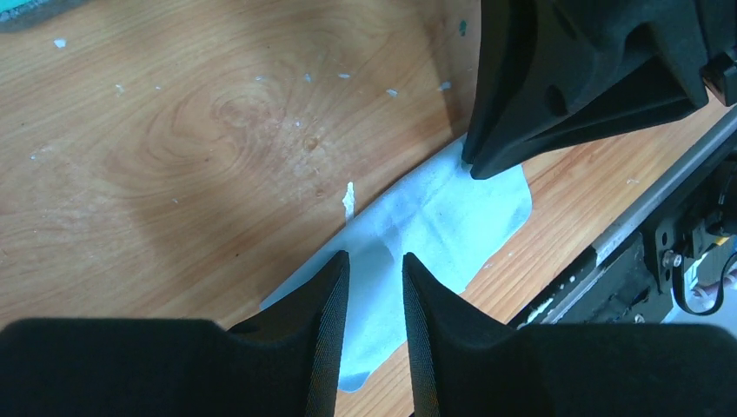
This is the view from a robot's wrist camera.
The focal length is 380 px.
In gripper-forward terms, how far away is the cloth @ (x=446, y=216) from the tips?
about 2.8 cm
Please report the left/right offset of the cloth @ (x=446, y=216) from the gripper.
right by 3.3 cm
